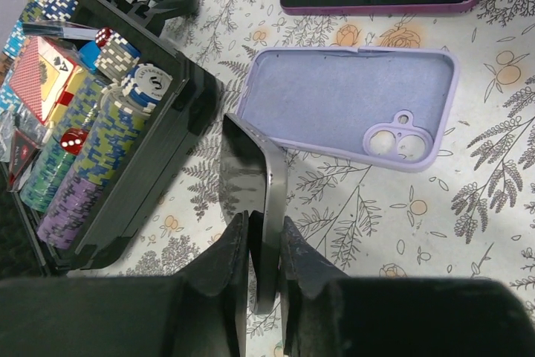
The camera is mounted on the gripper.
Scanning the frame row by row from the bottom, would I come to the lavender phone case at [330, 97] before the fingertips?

No

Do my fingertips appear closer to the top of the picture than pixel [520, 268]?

Yes

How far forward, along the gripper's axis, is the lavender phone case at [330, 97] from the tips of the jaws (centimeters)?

Roughly 11.2 centimeters

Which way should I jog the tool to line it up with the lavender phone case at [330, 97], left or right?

Right

